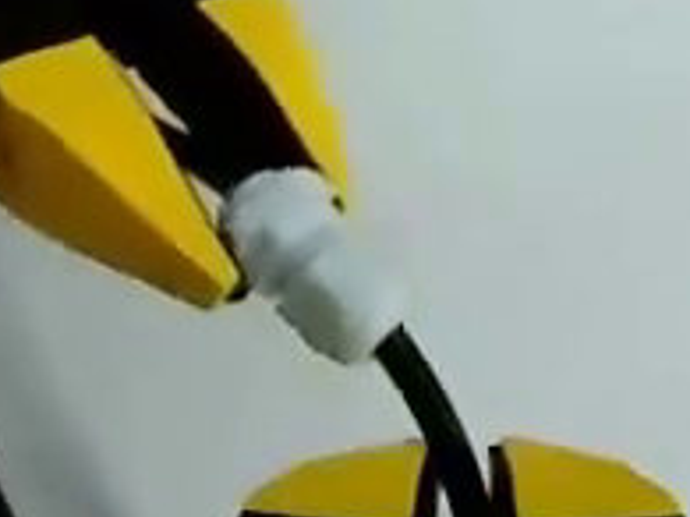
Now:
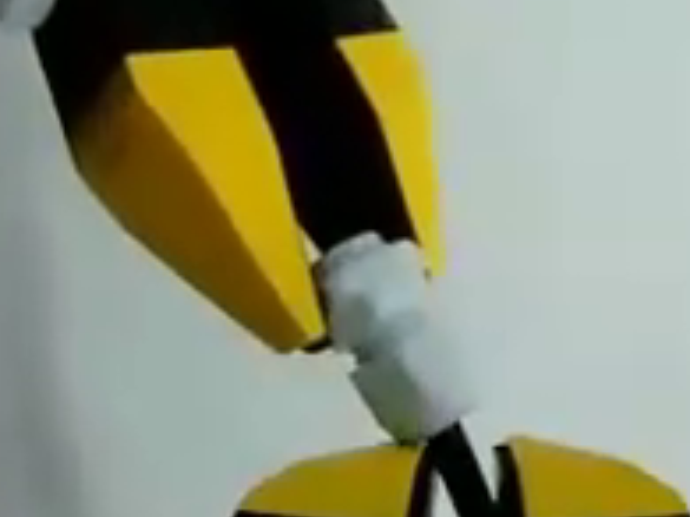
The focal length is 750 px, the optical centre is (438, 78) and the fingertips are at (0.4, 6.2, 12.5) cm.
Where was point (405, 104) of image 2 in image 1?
[280, 45]
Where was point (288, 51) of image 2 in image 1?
[149, 25]
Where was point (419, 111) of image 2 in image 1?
[297, 49]
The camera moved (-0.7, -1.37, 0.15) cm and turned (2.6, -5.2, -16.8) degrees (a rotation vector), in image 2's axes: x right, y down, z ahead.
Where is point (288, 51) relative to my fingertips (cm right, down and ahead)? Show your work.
Same point in image 1: (149, 25)
Lens distortion: too large to triangulate
Depth by eye: about 13.1 cm
Right of the camera = (x - centre x) * depth / focal length = (288 - 438) * 13.1 / 750 = -2.6 cm
Down from the camera = (y - centre y) * depth / focal length = (51 - 78) * 13.1 / 750 = -0.5 cm
Offset = (right, down, depth) - fingertips = (-2.6, -0.5, 13.1) - (0.4, 6.2, 12.5) = (-3.0, -6.7, 0.6) cm
Between the fingers? no
